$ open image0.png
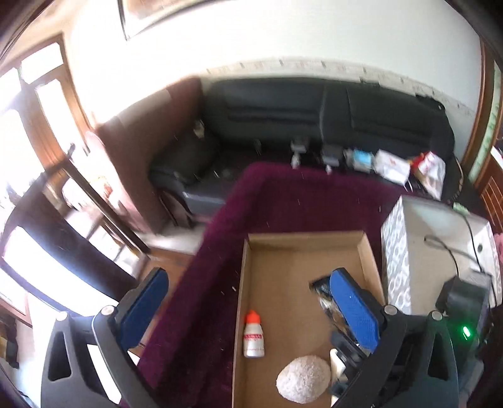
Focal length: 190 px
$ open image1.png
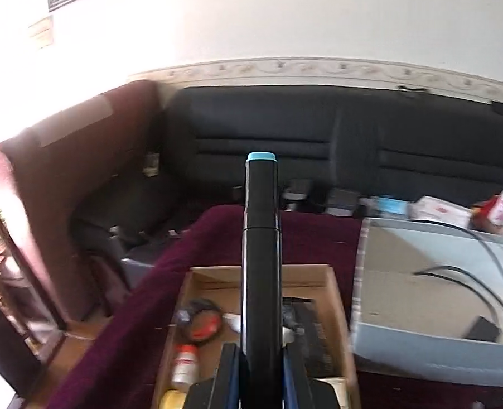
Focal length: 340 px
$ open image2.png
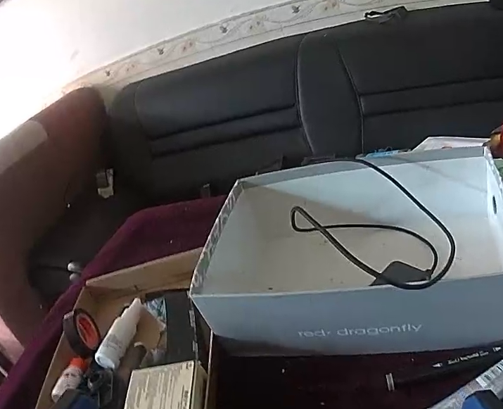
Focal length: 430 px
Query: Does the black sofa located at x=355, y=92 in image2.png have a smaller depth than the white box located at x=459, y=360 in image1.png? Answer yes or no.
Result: No
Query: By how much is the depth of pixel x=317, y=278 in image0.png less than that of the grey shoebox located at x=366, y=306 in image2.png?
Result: 0.043 m
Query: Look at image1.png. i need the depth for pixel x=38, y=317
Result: 1.403 m
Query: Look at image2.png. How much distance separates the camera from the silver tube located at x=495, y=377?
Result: 0.283 m
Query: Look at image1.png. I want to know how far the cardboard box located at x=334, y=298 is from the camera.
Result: 0.425 m
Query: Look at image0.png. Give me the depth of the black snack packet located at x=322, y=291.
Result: 0.252 m
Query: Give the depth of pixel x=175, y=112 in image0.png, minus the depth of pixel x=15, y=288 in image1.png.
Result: -0.191 m
